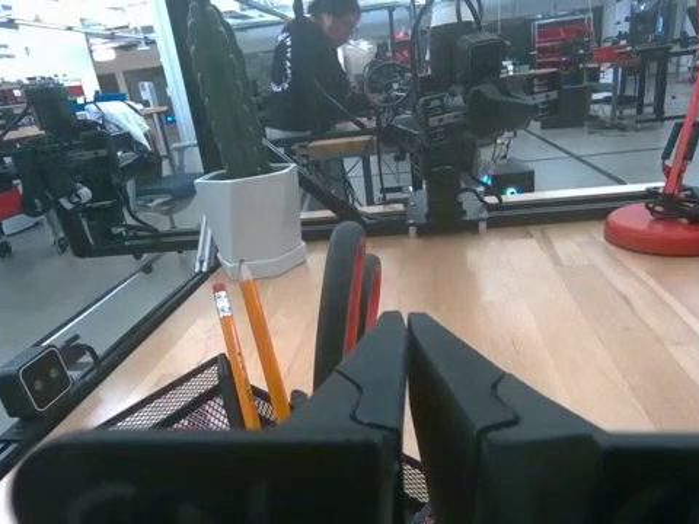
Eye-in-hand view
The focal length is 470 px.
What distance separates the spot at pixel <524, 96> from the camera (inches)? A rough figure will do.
It's 20 in away.
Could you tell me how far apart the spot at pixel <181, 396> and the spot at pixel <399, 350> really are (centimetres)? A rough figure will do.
Estimated: 31 cm.
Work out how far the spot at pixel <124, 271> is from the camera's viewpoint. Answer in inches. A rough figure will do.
Roughly 140 in from the viewpoint.
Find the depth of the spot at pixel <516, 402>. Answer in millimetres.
About 64 mm.
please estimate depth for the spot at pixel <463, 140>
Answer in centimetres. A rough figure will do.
Maybe 68 cm.
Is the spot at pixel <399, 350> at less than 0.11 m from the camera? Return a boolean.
True
